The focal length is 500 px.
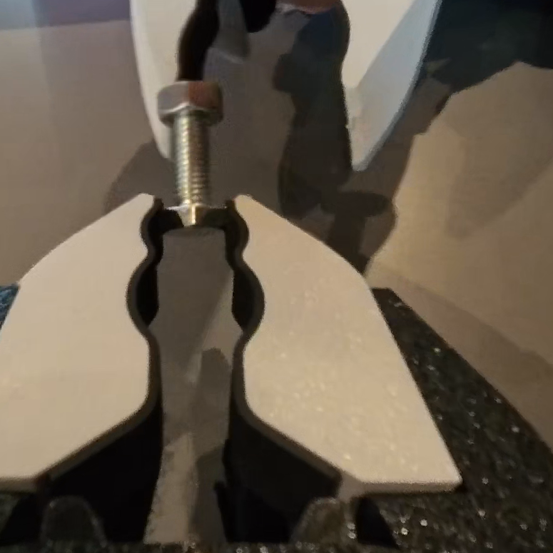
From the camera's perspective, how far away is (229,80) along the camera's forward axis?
229 mm

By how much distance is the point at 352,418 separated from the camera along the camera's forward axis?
7.6cm

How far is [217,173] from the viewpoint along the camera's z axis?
0.203m

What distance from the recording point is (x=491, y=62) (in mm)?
234

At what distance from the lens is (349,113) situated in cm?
12.9

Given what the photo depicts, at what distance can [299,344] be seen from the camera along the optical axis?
8.6 centimetres

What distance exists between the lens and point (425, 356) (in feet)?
0.287
